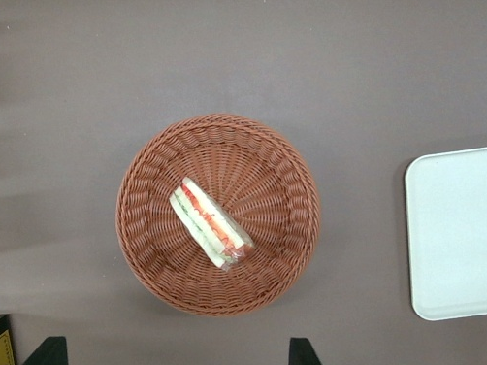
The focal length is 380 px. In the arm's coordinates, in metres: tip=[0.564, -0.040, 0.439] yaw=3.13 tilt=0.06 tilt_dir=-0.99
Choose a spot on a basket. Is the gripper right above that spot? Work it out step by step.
Basket: pixel (275, 187)
Where the gripper would land: (207, 233)
Gap right in the image ≈ 0.101 m
Gap up in the image ≈ 0.056 m
Image right, in the arm's axes = (cos(yaw), sin(yaw)) = (cos(3.13), sin(3.13)) = (-1.000, 0.012)
Image up, in the arm's axes = (-sin(yaw), cos(yaw)) = (-0.012, -1.000)
Move = gap right · image right + gap up · image up = 0.101 · (-1.000, 0.012) + 0.056 · (-0.012, -1.000) = (-0.102, -0.055) m
New position = tip + move = (0.564, -0.040) + (-0.102, -0.055) = (0.462, -0.095) m
Distance to move = √((-0.102)² + (-0.055)²) = 0.116 m
Lined up (within 0.02 m)? 0.116 ≥ 0.02, so no
